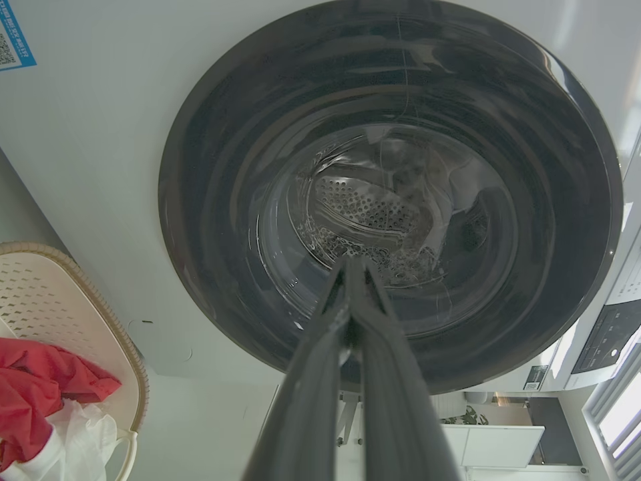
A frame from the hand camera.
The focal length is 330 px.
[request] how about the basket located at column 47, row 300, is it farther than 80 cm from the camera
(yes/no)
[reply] No
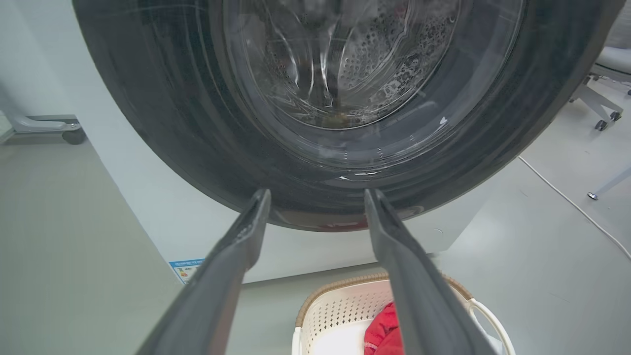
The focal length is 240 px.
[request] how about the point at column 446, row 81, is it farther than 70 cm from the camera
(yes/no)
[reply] No
